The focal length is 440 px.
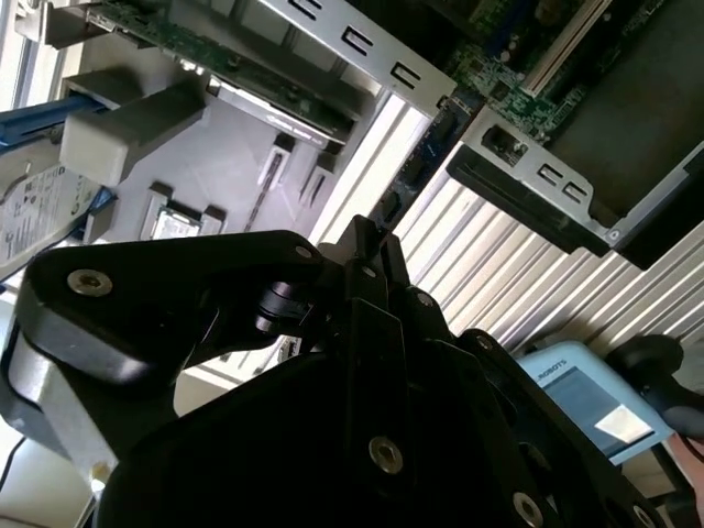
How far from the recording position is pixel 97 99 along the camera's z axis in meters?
0.29

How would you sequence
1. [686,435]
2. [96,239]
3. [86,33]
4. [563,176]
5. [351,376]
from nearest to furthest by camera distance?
[351,376]
[563,176]
[86,33]
[96,239]
[686,435]

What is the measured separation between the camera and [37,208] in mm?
273

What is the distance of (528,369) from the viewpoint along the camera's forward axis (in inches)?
16.56

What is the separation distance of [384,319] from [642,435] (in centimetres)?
54.0

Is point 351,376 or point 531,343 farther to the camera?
point 531,343

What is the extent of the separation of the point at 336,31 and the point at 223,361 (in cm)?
38.7

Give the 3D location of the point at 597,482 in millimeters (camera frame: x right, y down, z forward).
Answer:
(48, 42, 83)

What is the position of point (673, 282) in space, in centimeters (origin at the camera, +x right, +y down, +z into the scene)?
(31.1, 1.8, 41.4)

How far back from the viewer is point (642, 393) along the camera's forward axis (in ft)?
1.45

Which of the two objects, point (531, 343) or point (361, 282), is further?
point (531, 343)

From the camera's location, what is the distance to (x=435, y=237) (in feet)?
1.27

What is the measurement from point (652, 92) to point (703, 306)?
0.28m

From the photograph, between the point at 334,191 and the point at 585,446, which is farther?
the point at 334,191

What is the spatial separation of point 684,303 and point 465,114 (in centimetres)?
42.3

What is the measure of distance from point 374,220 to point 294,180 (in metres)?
0.21

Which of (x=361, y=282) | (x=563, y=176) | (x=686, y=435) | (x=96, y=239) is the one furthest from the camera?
(x=686, y=435)

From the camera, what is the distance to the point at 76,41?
0.23 m

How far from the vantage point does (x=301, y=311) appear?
0.11 metres

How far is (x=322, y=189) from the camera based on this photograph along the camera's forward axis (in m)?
0.35

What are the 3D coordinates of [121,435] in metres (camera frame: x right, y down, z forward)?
(-0.033, 0.025, 0.063)

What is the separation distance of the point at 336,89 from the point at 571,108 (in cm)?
17.6

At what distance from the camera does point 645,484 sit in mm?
1885
